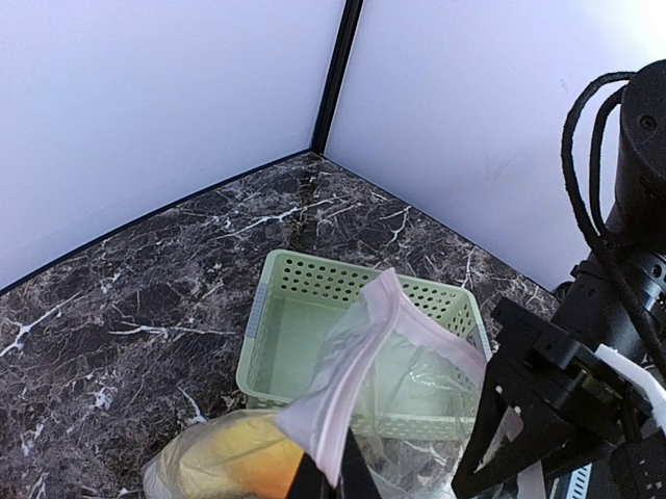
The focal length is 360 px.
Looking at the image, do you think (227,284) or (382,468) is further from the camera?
(227,284)

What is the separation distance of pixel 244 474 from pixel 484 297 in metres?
0.544

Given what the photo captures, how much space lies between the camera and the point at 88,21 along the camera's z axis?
12.88 inches

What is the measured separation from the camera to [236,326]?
45.6cm

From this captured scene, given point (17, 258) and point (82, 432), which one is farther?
point (17, 258)

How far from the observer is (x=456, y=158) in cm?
75.5

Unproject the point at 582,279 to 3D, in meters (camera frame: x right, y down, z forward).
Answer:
(0.129, 0.014, 0.146)

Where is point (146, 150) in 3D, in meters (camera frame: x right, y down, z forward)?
(-0.298, -0.169, 0.530)

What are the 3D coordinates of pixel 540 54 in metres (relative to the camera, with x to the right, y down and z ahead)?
(0.430, -0.390, 0.544)

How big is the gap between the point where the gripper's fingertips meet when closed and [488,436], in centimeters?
12.4

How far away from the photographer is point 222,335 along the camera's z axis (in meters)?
0.440

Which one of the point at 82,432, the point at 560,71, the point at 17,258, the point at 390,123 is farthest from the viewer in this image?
the point at 390,123

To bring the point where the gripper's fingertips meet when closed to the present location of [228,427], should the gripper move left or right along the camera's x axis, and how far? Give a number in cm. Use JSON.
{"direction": "left", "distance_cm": 6.4}

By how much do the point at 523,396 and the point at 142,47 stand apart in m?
0.585

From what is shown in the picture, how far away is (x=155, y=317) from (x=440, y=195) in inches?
26.38

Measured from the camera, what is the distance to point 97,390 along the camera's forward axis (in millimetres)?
335

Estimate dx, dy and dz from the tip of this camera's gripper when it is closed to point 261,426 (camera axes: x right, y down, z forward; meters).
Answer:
(-0.042, 0.057, 0.113)

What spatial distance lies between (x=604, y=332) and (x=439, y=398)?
1.117ft

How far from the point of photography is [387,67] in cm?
75.7

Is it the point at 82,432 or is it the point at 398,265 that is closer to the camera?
the point at 82,432

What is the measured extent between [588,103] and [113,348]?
2.932ft

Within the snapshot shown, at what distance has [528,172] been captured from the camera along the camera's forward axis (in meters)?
0.667

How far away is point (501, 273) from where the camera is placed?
680 mm

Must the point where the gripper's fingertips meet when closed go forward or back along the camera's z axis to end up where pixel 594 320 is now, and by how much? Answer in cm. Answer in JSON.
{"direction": "forward", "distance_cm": 3.7}

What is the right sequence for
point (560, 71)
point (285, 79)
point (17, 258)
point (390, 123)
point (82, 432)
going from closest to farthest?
point (82, 432)
point (17, 258)
point (560, 71)
point (285, 79)
point (390, 123)

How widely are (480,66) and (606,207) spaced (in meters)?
0.403

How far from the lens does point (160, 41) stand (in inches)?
17.13
